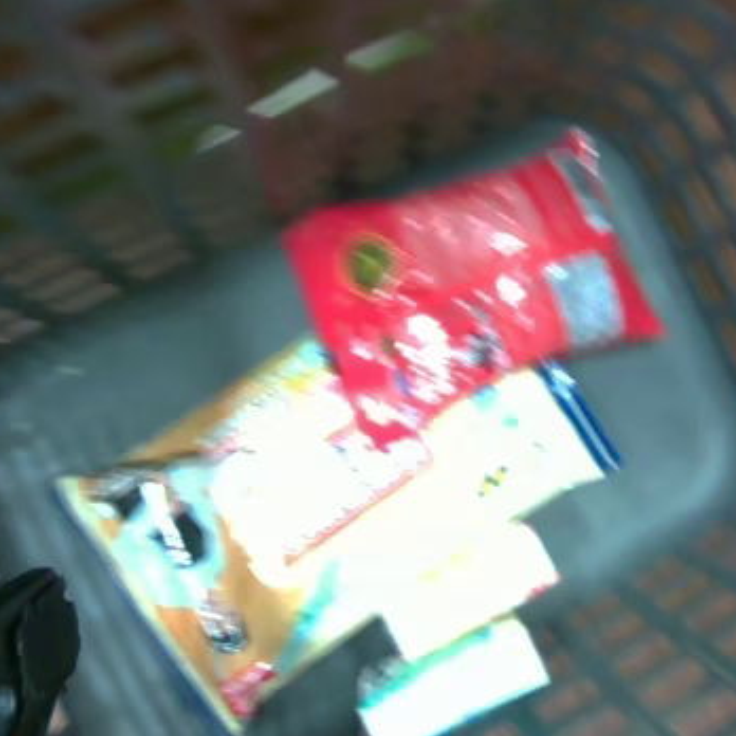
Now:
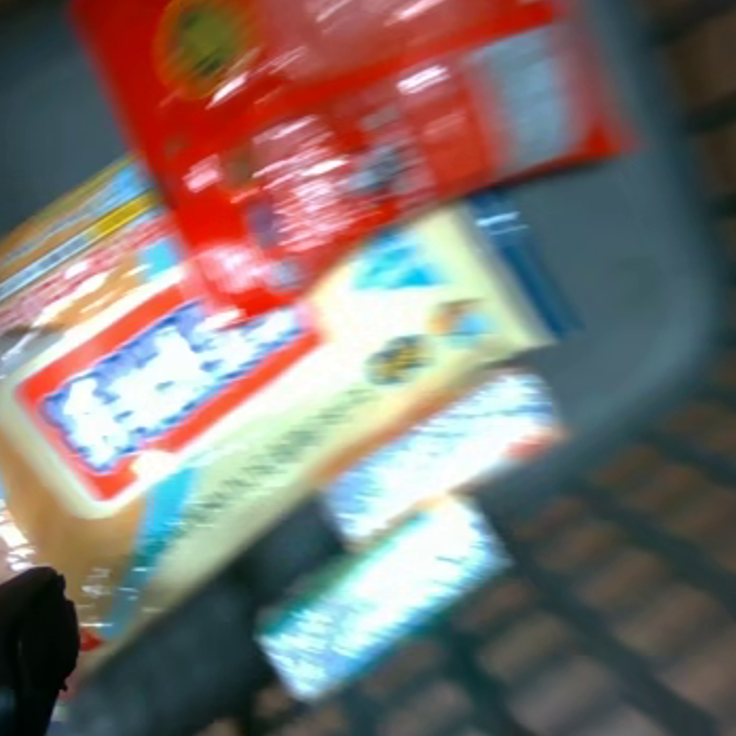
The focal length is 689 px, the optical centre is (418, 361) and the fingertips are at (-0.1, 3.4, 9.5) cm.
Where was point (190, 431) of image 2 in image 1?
[344, 526]
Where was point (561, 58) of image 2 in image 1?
[613, 270]
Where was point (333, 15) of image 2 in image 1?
[453, 246]
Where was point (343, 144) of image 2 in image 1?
[455, 330]
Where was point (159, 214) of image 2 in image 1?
[330, 375]
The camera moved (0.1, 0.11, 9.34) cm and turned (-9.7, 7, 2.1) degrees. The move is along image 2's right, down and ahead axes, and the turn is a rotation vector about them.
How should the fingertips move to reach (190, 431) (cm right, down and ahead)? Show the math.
In image 1: (344, 526)
Lens distortion: small
With the camera's turn undone = (344, 526) rotated by (9.7, -7, -2.1) degrees = (264, 412)
Parallax in x = 264 - 190 = 74 px
Pixels from centre = 264 - 418 = -154 px
Depth = (focal length * move right - pixels from centre * move ahead) / parallax = (689 * 0.1 - (-154) * 9.34) / 74 = (68.9 - (-1438.36)) / 74 = 1507.26 / 74 = 20.4 cm
Right of the camera = (x - centre x) * depth / focal length = (190 - 418) * 20.4 / 689 = -6.8 cm
Down from the camera = (y - centre y) * depth / focal length = (431 - 361) * 20.4 / 689 = 2.1 cm
Offset = (right, down, depth) - fingertips = (-6.8, 2.1, 20.4) - (-0.1, 3.4, 9.5) = (-6.7, -1.3, 10.9) cm
Between the fingers? no
